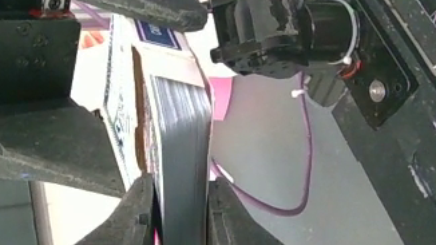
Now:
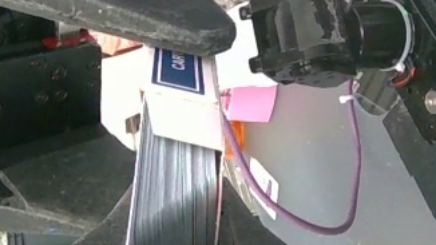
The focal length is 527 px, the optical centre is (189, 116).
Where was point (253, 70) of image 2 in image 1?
[214, 60]
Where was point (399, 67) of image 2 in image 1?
[346, 60]
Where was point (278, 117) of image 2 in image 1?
[233, 114]
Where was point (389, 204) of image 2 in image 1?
[338, 189]
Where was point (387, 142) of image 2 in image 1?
[335, 131]
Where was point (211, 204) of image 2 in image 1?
moved
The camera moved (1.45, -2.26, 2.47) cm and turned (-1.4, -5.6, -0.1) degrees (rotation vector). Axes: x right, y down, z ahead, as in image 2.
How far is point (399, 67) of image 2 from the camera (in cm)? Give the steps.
Match in image 1: (346, 60)
Lens distortion: small
Corrected for the turn = (346, 60) rotated by (1.4, 5.6, 0.1) degrees = (405, 45)
Disparity in y = 45 - 67 = -22 px
Pixels from centre = 45 - 116 = -71 px
Depth = (focal length * move down - pixels from centre * move ahead) / disparity = (527 * (-2.26) - (-71) * 2.47) / (-22) = (-1191.02 - (-175.37)) / (-22) = -1015.65 / (-22) = 46.2 cm
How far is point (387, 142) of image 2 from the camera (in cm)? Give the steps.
Match in image 1: (335, 131)
Lens distortion: small
Corrected for the turn = (335, 131) rotated by (1.4, 5.6, 0.1) degrees = (392, 119)
Disparity in y = 119 - 142 = -23 px
Pixels from centre = 119 - 116 = 3 px
Depth = (focal length * move down - pixels from centre * move ahead) / disparity = (527 * (-2.26) - 3 * 2.47) / (-23) = (-1191.02 - 7.41) / (-23) = -1198.43 / (-23) = 52.1 cm
